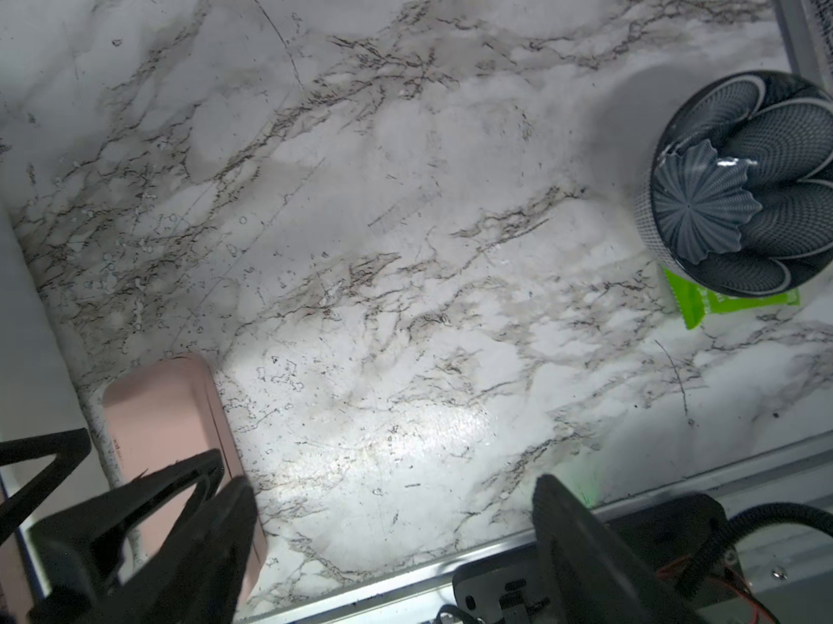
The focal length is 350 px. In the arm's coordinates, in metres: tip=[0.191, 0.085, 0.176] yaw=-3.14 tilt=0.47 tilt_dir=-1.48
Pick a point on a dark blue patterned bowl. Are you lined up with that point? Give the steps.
Dark blue patterned bowl: pixel (756, 183)
Where the gripper would land: (407, 378)
Error right in the image ≈ 0.225 m
Error up in the image ≈ 0.127 m
Image right, in the arm's axes = (cos(yaw), sin(yaw)) = (cos(-3.14), sin(-3.14)) = (-1.000, -0.002)
Image up, in the arm's axes = (-sin(yaw), cos(yaw)) = (0.002, -1.000)
Move = error right × image right + error up × image up = 0.225 × (-1.000, -0.002) + 0.127 × (0.002, -1.000) = (-0.225, -0.127) m
Goal = tip + move = (0.191, 0.085) + (-0.225, -0.127) = (-0.034, -0.042) m
Distance to move = √((-0.225)² + (-0.127)²) = 0.258 m
Lined up (within 0.02 m)? 0.258 ≥ 0.02, so no
